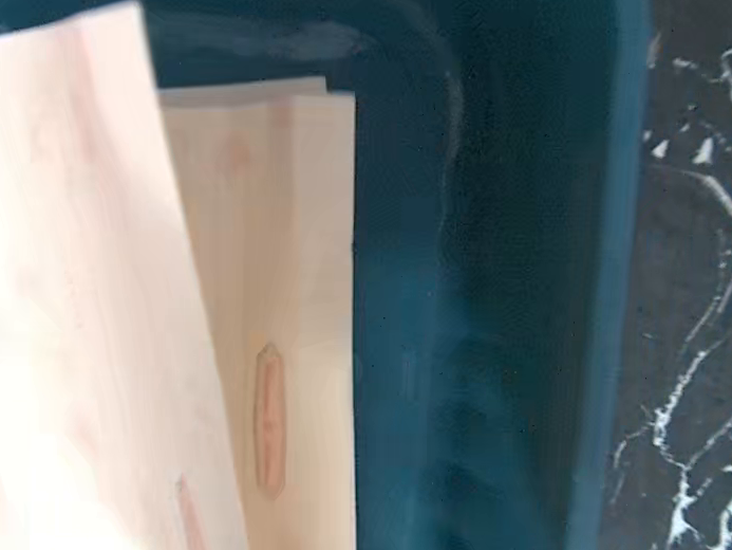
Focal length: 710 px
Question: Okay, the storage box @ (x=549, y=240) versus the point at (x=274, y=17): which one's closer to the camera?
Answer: The storage box @ (x=549, y=240).

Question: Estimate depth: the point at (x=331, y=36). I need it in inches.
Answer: I'd estimate 7.4 in.

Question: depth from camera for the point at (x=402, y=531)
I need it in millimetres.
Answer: Roughly 188 mm.

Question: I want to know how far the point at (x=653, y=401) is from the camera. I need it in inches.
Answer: Maybe 8.2 in.

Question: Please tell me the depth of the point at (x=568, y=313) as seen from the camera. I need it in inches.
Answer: Maybe 5.8 in.

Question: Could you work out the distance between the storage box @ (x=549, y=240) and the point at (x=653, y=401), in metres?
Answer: About 0.076 m, straight-line.

